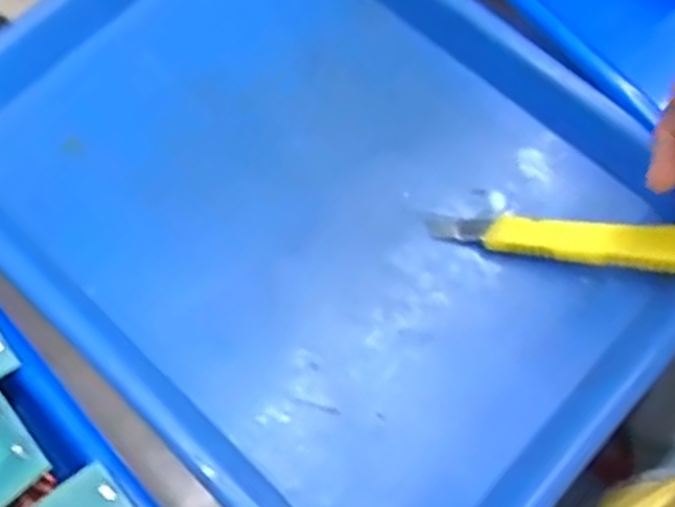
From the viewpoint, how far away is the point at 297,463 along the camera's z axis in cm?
33.8

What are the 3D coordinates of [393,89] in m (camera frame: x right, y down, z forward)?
(0.029, -0.084, 0.407)

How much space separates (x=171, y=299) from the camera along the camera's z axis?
372mm

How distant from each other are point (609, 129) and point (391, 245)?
11.4 cm

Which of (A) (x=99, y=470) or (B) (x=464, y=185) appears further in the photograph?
(B) (x=464, y=185)

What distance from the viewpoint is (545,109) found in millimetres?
383

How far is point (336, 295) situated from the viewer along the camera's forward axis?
0.371 metres

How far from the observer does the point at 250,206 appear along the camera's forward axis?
0.393m

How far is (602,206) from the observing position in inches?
14.86

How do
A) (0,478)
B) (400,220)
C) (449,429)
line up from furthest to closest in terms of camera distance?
(400,220) → (449,429) → (0,478)

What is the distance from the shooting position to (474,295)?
365 mm

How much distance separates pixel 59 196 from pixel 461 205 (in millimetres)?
193

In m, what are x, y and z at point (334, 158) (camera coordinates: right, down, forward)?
(-0.001, -0.048, 0.399)

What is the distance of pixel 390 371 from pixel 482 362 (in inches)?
1.59

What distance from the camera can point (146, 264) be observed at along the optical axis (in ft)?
1.243

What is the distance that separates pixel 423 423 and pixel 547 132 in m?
0.152

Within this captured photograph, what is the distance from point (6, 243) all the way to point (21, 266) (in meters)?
0.014

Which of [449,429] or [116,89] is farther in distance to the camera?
[116,89]

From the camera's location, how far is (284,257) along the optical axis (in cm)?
38.1

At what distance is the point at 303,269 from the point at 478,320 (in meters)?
0.083

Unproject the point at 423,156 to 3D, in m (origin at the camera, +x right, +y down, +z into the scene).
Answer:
(0.042, -0.048, 0.395)

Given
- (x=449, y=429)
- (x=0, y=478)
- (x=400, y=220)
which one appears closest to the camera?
(x=0, y=478)

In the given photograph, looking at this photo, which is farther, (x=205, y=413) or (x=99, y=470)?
(x=205, y=413)
